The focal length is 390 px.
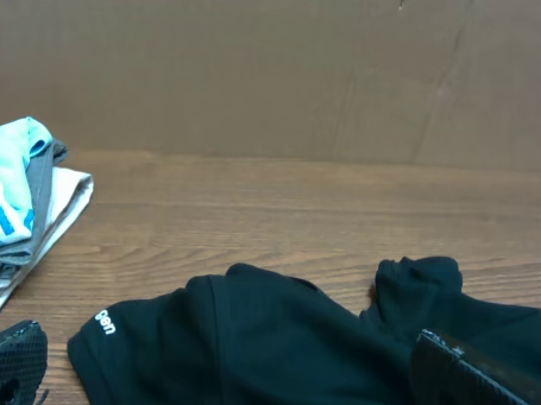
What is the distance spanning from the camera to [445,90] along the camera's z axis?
611mm

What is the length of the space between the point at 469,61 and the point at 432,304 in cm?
41.9

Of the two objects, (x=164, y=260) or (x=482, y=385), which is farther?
(x=164, y=260)

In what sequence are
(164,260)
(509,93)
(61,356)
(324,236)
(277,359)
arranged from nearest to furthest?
1. (277,359)
2. (61,356)
3. (164,260)
4. (324,236)
5. (509,93)

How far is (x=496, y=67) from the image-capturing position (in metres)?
0.603

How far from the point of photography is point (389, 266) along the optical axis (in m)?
0.363

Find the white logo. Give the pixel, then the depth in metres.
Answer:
[104,322], 0.264 metres

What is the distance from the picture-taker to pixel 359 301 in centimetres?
36.2

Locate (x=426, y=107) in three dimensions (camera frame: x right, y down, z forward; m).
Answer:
(0.238, -0.146, 0.621)

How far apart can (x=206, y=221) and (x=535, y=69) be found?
21.46 inches

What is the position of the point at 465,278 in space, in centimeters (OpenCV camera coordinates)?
(19.9, 7.8, 41.5)

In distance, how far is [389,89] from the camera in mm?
595

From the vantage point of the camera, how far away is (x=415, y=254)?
0.439m

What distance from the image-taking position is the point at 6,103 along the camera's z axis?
0.517 m

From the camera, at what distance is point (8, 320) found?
0.280 metres

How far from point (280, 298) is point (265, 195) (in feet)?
0.955

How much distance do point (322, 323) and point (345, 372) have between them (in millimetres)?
29
